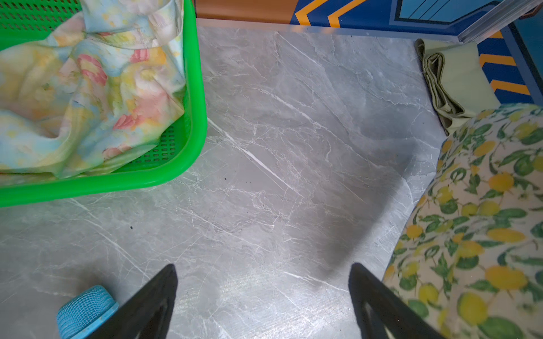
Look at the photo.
> Give the along-axis distance from the fingertip plane to the lemon-print skirt at (x=491, y=174).
About 8.6 cm
> Please give the horizontal and the vertical move that line up the jaws with the lemon-print skirt at (x=491, y=174).
Right by 20.2 cm, up by 0.5 cm
> How far is the green basket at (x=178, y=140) in front of your fingers, counting only the direction they point?
About 21.4 cm
> Is the green basket left or right of the gripper, and by how much?
Left by 13.3 cm
